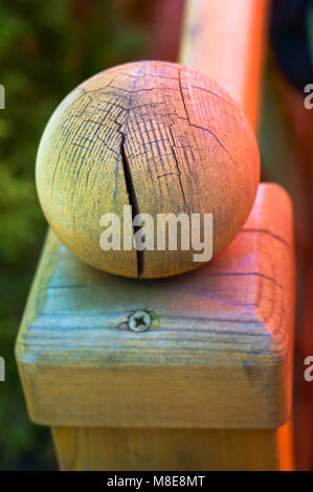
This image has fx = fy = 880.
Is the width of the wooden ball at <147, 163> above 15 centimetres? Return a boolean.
false
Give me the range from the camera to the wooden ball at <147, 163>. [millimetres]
345
